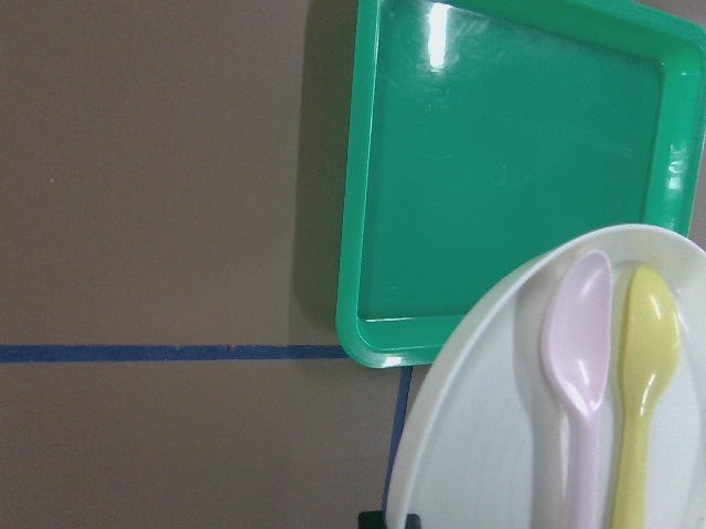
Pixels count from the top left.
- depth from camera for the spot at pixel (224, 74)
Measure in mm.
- 291 mm
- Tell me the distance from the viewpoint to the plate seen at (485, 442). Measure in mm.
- 181 mm
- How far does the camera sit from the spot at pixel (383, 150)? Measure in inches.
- 13.3 in
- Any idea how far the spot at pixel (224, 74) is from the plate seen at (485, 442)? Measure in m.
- 0.236 m
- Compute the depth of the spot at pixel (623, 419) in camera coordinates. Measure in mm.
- 215 mm
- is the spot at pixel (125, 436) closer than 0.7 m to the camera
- Yes
